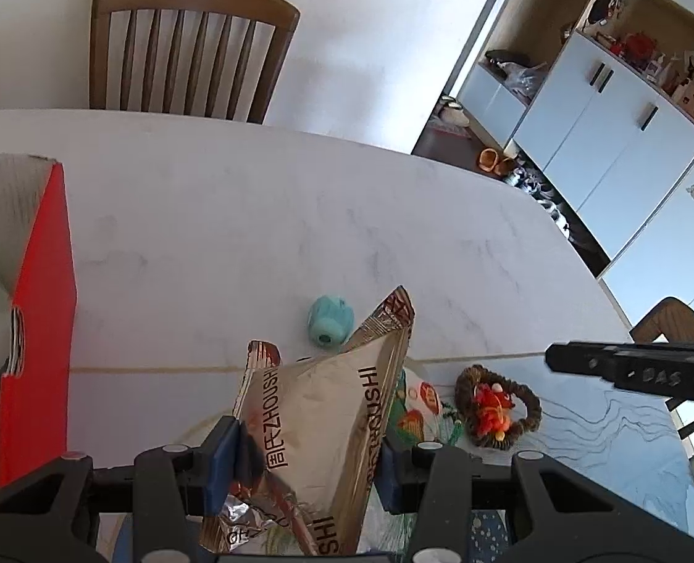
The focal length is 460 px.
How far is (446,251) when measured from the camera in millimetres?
452

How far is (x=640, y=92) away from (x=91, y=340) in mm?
2389

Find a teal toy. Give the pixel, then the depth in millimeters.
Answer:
[330,320], 310 millimeters

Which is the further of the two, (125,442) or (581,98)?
(581,98)

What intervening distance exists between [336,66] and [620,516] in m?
1.266

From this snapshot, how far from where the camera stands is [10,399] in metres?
0.119

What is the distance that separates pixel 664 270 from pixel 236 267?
205.1 cm

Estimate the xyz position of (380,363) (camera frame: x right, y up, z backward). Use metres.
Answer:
(0.009, -0.022, -0.122)

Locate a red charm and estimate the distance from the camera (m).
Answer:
(495,407), 0.305 m

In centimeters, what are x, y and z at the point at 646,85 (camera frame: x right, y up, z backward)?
(144.8, 95.3, -172.1)

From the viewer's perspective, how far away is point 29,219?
0.686 feet

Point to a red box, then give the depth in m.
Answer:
[39, 336], 0.164 m

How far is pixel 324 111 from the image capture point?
1260 millimetres

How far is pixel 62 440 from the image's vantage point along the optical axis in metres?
0.196

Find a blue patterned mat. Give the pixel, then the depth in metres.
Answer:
(615, 429), 0.378 metres

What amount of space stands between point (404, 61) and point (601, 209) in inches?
55.50

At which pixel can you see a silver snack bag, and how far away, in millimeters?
(325, 422), 118 millimeters

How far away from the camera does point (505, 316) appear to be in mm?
421

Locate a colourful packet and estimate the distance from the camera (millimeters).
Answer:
(422,404), 266 millimeters

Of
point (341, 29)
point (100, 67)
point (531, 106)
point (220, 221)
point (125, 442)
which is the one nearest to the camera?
point (125, 442)

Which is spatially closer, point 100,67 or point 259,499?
point 259,499

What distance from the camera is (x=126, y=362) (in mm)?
255

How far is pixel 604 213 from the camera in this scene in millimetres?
2029
